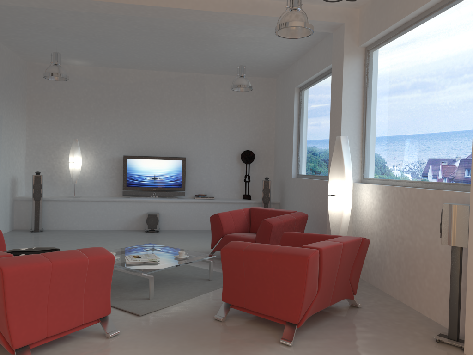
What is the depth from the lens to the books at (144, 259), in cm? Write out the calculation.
Edges: (125, 260), (158, 257)
Real size across the view ~ 37.9 cm
Size in pixels = sqrt((158 - 125)**2 + (260 - 257)**2) = 33 px
Focal length ~ 410 px
Distance = focal length * real size / size in pixels = 410 * 37.9 / 33 = 470.9 cm
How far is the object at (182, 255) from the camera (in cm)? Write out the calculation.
Edges: (174, 255), (189, 256)
Real size across the view ~ 17.2 cm
Size in pixels = sqrt((189 - 174)**2 + (256 - 255)**2) = 15 px
Distance = focal length * real size / size in pixels = 410 * 17.2 / 15 = 470.1 cm
